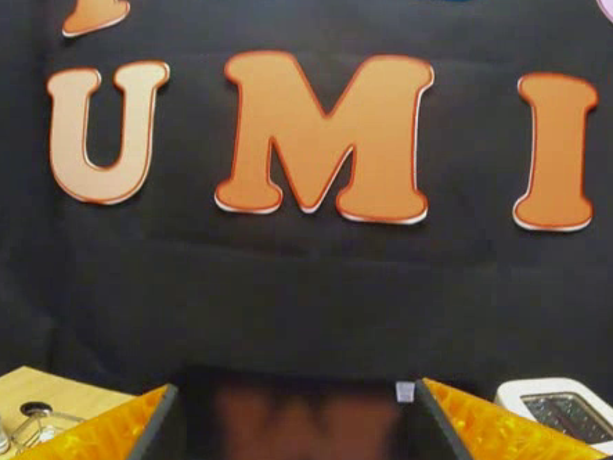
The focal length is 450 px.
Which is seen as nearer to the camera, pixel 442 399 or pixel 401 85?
pixel 442 399

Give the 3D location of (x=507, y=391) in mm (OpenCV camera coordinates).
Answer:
(225, 210, 445)

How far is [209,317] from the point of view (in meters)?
0.72

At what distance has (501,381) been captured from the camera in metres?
0.66

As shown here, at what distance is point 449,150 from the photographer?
66.1cm

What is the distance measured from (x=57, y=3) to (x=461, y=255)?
3.210 feet

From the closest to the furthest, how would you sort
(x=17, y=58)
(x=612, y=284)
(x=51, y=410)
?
1. (x=51, y=410)
2. (x=612, y=284)
3. (x=17, y=58)

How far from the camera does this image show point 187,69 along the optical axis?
71.0 cm

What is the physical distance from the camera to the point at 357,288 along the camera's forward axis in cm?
68.6

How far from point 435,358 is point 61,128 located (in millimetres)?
809

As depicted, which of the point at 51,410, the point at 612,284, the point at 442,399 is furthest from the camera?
the point at 612,284

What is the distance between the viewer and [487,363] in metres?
0.67

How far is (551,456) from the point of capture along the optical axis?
0.280ft

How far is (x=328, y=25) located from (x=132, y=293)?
2.028 feet

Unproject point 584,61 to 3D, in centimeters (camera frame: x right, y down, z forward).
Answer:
(48.7, -32.3, 62.6)

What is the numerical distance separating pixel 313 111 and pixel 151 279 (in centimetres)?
41.4

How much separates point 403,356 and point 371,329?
0.07 meters

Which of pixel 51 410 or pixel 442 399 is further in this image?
pixel 51 410

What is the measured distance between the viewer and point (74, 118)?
74.5cm

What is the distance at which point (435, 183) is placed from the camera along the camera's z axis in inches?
26.23

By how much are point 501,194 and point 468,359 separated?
0.30m

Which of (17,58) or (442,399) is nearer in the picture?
(442,399)

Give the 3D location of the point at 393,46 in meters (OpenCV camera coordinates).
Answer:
(0.143, -0.336, 0.665)
